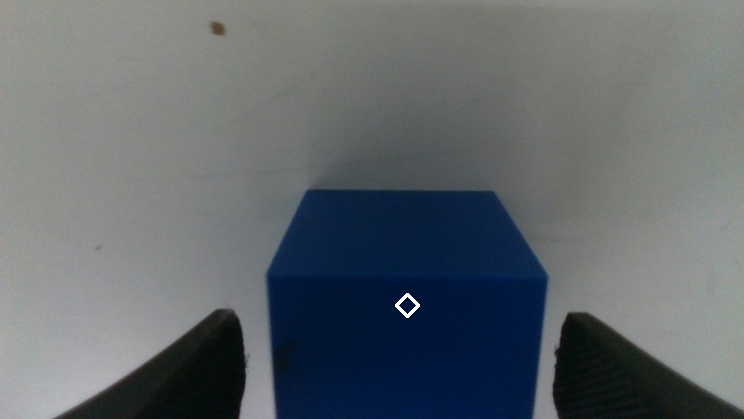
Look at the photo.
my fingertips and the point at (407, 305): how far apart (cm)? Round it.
From the end effector fingertips to the point at (407, 305) it is 2cm.
